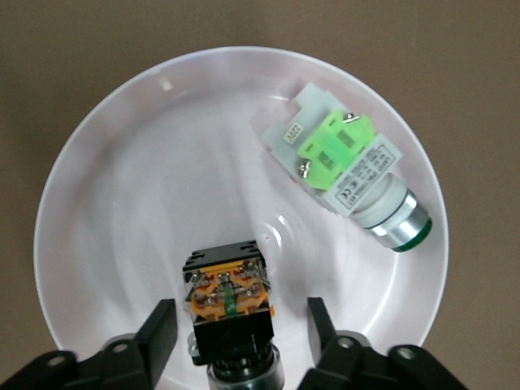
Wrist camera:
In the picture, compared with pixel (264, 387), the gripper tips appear higher.
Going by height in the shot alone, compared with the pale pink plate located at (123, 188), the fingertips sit lower.
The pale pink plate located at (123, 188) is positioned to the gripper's left.
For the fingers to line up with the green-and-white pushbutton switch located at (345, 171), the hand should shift 4.4 cm to the right.
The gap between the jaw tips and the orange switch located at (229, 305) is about 3.9 cm.
